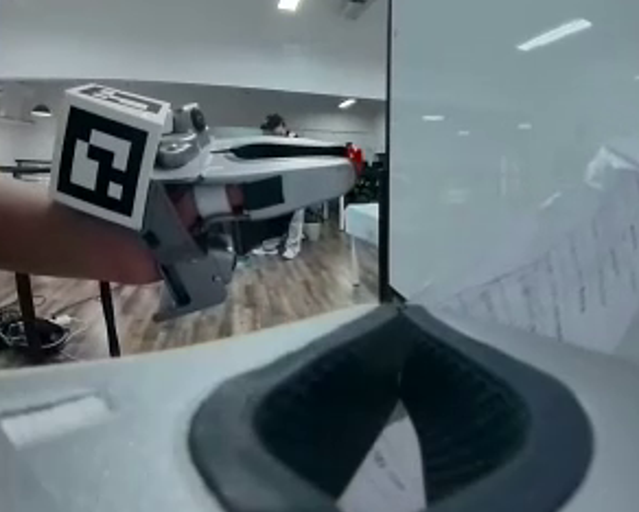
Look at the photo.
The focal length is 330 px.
So how far is the sheet at pixel column 576, row 243 from the spot at column 357, row 257 (m)? 3.03 meters
How far into the scene is the spot at column 576, row 215, counting from the camera (m)? 0.30 meters
what is distance of the sheet at pixel column 576, row 243 to the camera
[m] 0.31 meters
Which is farther away in this picture, the spot at column 128, row 335 or the spot at column 163, row 53? the spot at column 163, row 53
What's the range from the camera to the spot at column 565, row 289 (m)? 0.34 meters
Please compare the spot at column 357, row 257 and the spot at column 600, row 9 and say which is nearer to the camera. the spot at column 600, row 9
The spot at column 359, row 86 — depth (m)? 4.65 meters
